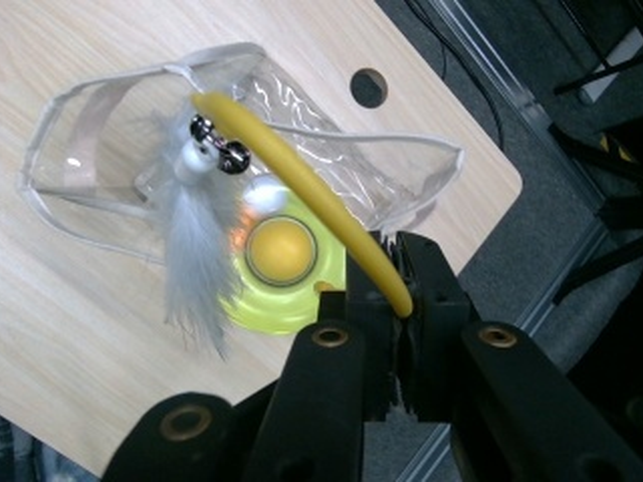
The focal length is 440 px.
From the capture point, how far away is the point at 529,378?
0.059 m

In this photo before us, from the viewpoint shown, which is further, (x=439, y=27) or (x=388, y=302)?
(x=439, y=27)

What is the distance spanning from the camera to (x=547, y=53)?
1.399m

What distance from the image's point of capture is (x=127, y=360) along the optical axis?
18.35 inches

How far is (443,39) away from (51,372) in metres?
1.285

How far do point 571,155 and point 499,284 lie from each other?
19.80 inches

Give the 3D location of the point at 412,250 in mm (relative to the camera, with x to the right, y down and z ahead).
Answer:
(22, 2, 102)

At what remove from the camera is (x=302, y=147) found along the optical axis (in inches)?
20.23

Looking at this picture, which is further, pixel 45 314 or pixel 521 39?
pixel 521 39

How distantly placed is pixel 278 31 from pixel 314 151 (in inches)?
5.61

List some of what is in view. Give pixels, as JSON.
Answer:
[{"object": "yellow wand", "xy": [308, 189]}, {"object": "grey feather", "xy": [195, 250]}]

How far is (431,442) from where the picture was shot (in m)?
1.310

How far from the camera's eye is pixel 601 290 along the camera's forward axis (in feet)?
4.866

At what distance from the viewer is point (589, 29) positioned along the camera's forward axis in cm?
141.9

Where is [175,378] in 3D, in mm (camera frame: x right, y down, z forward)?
(-155, 148, 479)

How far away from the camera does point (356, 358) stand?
0.219ft

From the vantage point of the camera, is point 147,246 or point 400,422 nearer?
point 147,246

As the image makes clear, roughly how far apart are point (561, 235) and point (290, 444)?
1.609 m
